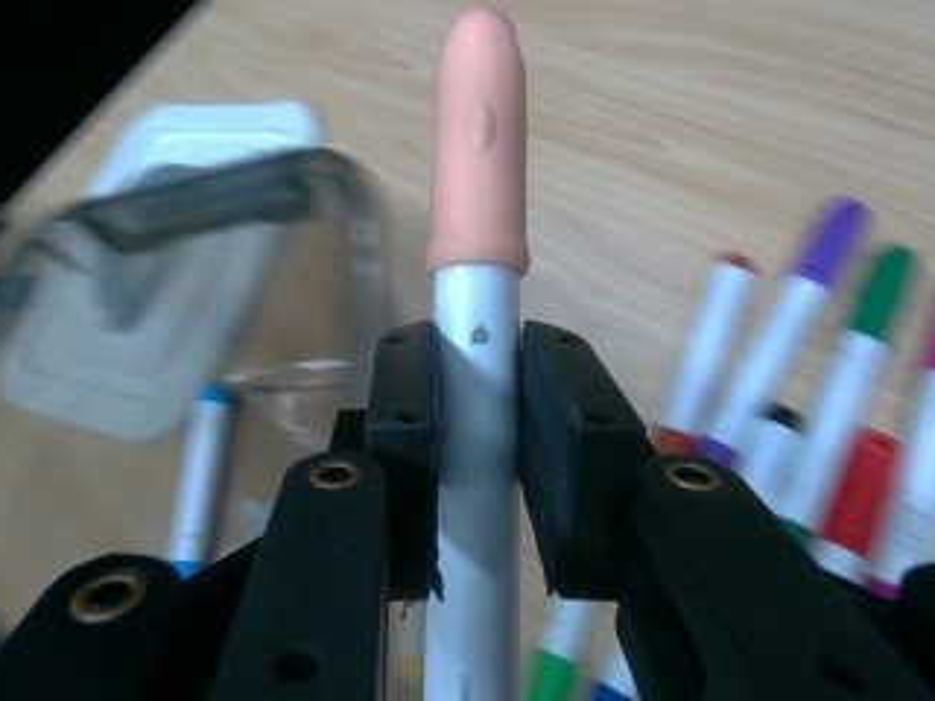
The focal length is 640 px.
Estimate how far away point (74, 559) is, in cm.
33.8
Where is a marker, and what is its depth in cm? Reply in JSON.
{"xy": [913, 530], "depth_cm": 21.5}
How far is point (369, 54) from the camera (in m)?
0.44
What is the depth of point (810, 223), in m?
0.29
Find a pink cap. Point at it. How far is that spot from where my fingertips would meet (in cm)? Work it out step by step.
Where the fingertips would meet: at (464, 386), depth: about 11.2 cm
Pink cap: at (480, 77), depth: about 10.4 cm
Forward = object depth - fingertip depth = 10.4 - 11.2 = -0.8 cm
Right of the fingertips: about 0.2 cm
Down from the fingertips: about -5.1 cm
Distance = sqrt(forward^2 + right^2 + down^2) = sqrt((-0.8)^2 + 0.2^2 + (-5.1)^2) = 5.2 cm
